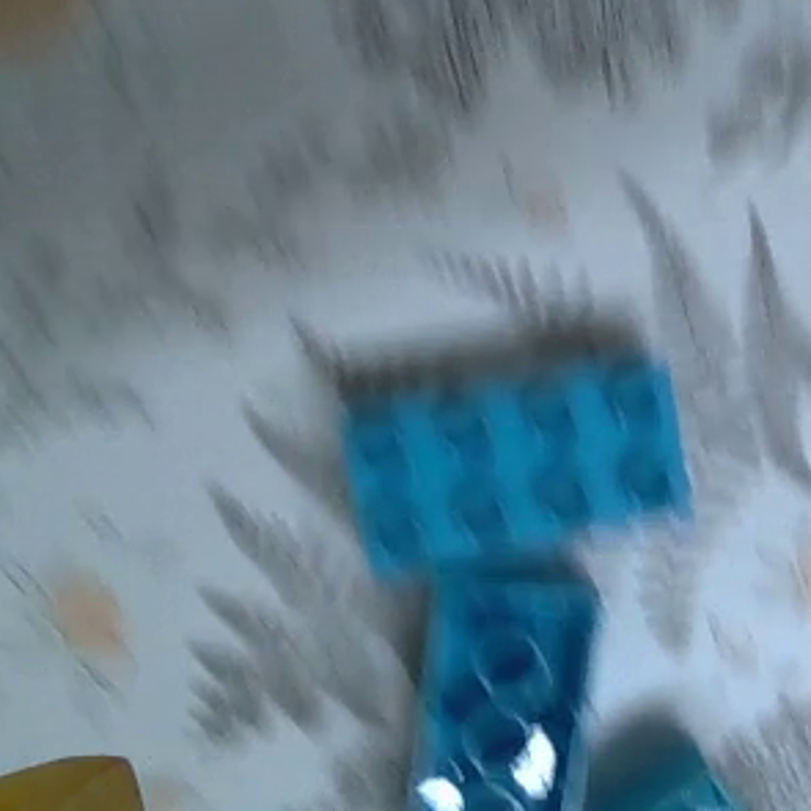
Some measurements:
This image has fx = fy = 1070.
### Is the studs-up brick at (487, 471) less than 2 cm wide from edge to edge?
no

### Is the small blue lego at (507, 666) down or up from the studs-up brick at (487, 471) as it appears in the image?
down

